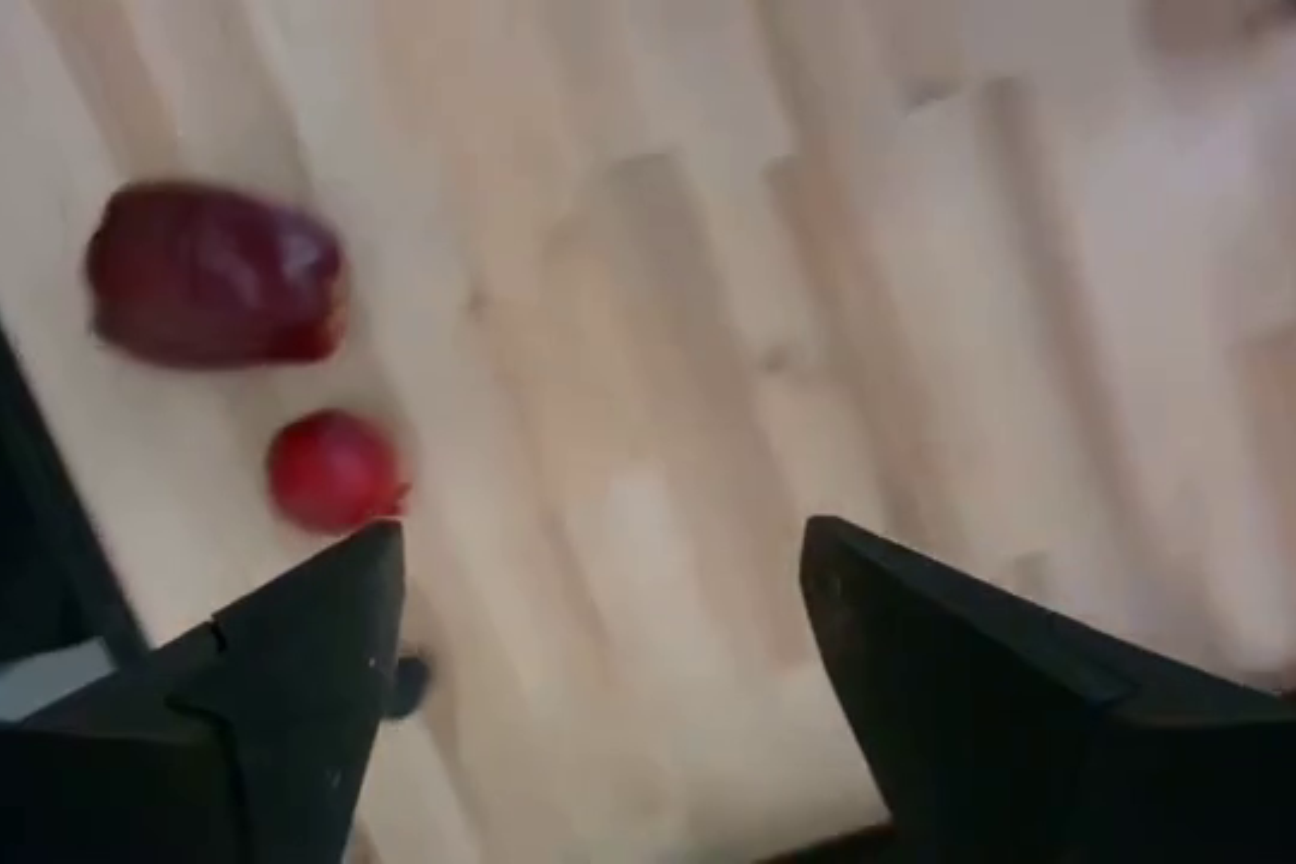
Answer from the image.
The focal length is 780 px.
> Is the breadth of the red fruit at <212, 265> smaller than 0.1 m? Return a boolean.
True
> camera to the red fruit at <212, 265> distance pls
Approx. 9.9 in
